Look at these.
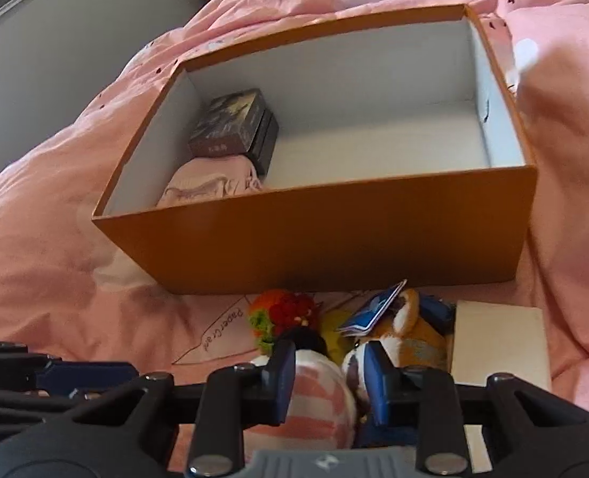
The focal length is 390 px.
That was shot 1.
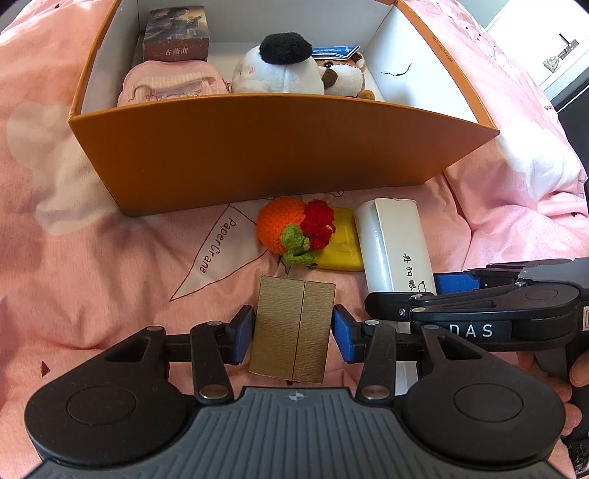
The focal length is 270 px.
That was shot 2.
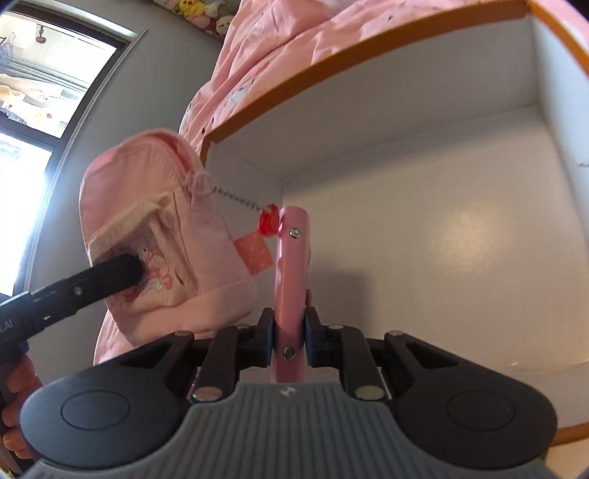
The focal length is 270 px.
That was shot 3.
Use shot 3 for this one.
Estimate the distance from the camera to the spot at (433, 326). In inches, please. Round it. 7
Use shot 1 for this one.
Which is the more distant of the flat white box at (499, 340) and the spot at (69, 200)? spot at (69, 200)
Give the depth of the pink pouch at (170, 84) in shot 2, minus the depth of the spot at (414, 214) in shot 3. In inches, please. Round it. -2
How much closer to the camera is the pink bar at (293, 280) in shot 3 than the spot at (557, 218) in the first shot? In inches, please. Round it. 5
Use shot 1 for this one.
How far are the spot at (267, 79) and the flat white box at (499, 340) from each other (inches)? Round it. 13
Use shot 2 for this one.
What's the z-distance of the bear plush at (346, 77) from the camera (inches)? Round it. 8
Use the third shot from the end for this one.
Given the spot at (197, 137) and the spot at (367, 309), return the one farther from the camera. spot at (197, 137)
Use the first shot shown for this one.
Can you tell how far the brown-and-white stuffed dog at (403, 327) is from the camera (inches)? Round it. 8
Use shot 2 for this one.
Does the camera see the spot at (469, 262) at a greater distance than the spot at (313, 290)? Yes.
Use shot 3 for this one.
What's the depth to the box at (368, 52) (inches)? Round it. 5
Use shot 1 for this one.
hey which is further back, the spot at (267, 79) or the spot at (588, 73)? spot at (267, 79)
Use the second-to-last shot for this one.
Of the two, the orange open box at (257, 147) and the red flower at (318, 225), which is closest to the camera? orange open box
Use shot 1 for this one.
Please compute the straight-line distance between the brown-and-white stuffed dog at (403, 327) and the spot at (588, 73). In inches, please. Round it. 10
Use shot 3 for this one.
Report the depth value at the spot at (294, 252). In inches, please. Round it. 5
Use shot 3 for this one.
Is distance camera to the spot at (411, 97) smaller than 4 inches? No.
